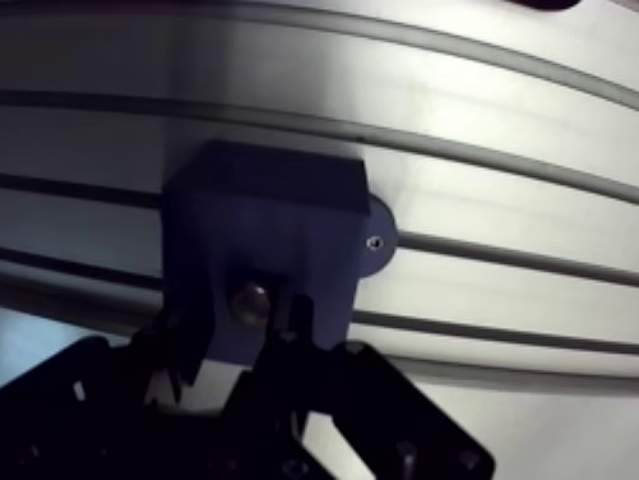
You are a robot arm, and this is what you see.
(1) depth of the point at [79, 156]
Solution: 0.234 m, roughly.
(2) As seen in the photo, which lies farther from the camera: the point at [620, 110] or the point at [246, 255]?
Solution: Farther: the point at [620, 110]
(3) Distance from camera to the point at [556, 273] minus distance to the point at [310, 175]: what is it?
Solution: My estimate is 0.053 m.
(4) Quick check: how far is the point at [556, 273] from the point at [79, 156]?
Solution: Estimated: 0.267 m.
